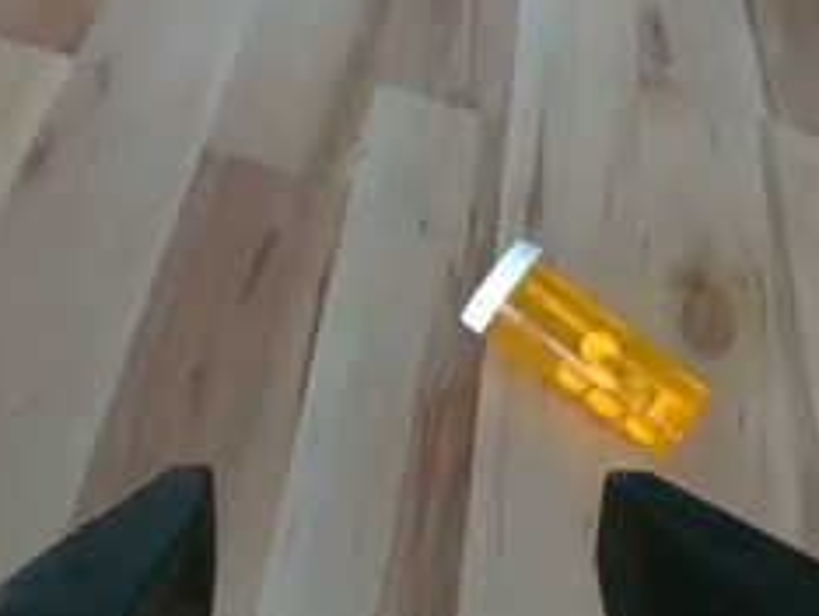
- Before I do anything, I need to know how wide the yellowish pill bottle at column 533, row 313 is. No need to be exact.
- Around 23 mm
- Please tell me how long the yellowish pill bottle at column 533, row 313 is. No need to be exact.
- Around 64 mm
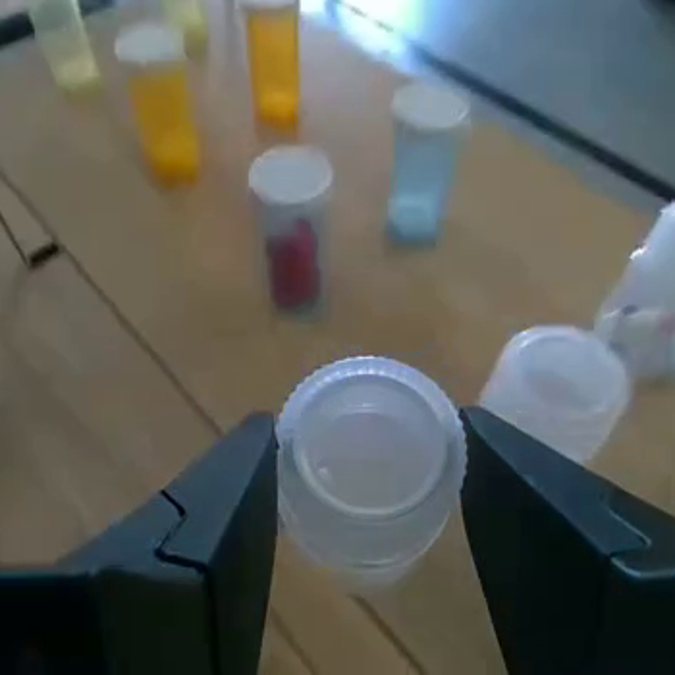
- Before I do anything, I need to know how wide the yellowish bottle at column 149, row 49 is. No need to be exact.
- Around 24 mm
- Please tell me how long the yellowish bottle at column 149, row 49 is. No need to be exact.
- Around 67 mm
